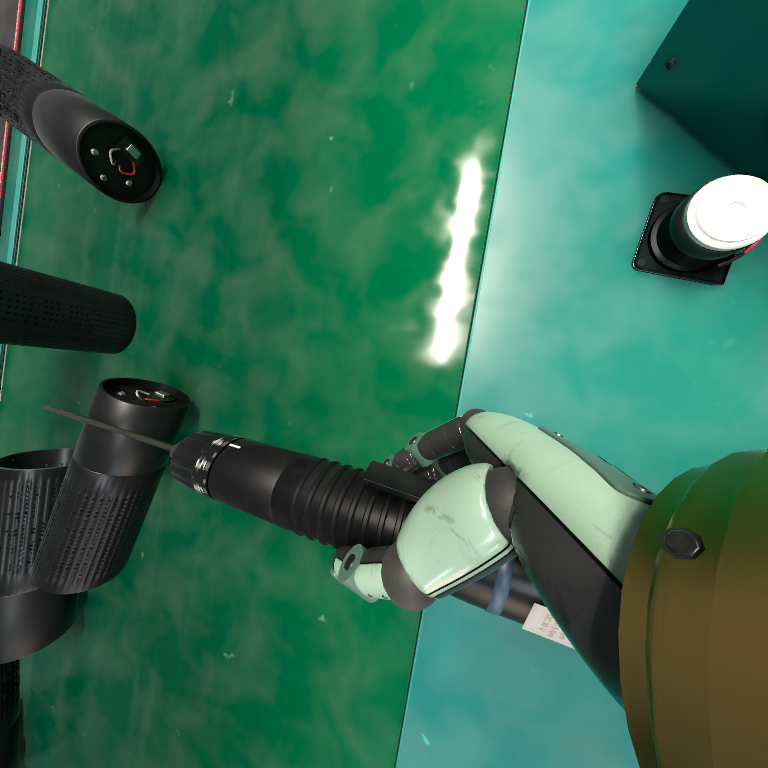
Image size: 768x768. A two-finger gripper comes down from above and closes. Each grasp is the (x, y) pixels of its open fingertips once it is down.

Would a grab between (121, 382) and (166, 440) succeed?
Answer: No

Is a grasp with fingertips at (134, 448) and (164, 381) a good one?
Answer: Yes

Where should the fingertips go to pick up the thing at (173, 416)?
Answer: [[126, 443], [161, 377]]

